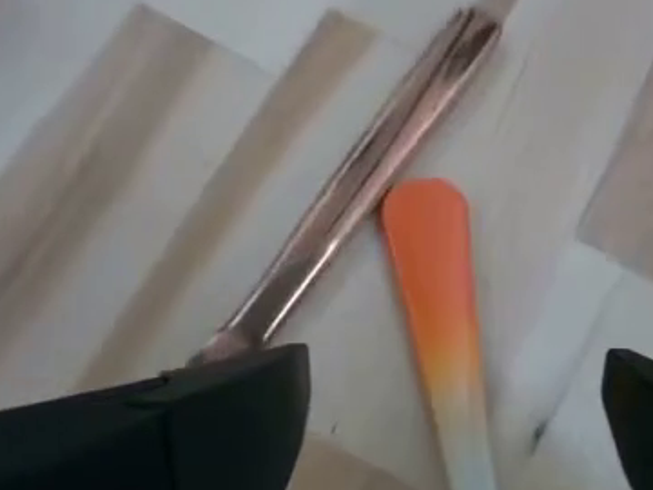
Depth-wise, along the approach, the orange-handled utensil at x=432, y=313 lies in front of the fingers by 3 cm.
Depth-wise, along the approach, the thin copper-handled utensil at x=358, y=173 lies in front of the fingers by 5 cm.
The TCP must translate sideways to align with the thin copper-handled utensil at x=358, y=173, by 2 cm to the left.
